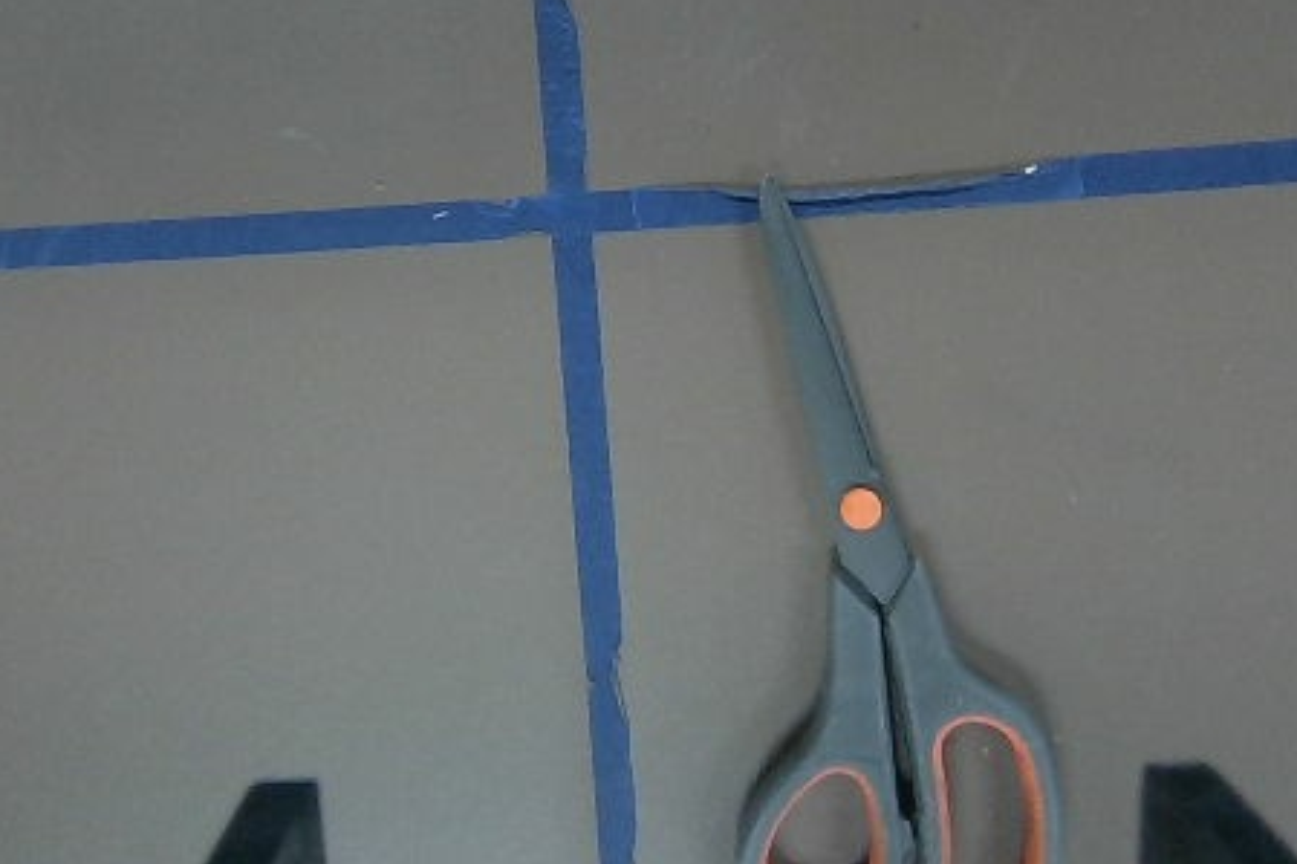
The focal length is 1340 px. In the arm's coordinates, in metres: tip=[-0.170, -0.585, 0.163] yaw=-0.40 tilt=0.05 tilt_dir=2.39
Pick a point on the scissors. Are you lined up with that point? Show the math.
Scissors: pixel (902, 703)
Where the gripper would land: (711, 494)
Gap right in the picture ≈ 0.045 m
Gap up in the picture ≈ -0.049 m
Picture right, in the arm's axes = (cos(yaw), sin(yaw)) = (cos(-0.40), sin(-0.40)) = (0.921, -0.389)
Picture up, in the arm's axes = (-sin(yaw), cos(yaw)) = (0.389, 0.921)
Move = gap right * picture right + gap up * picture up = 0.045 * (0.921, -0.389) + (-0.049) * (0.389, 0.921) = (0.022, -0.063) m
Target = tip + move = (-0.170, -0.585) + (0.022, -0.063) = (-0.148, -0.648) m
Length of the move = sqrt(0.022^2 + (-0.063)^2) = 0.067 m
Lined up (within 0.02 m)? 0.067 >= 0.02, so no
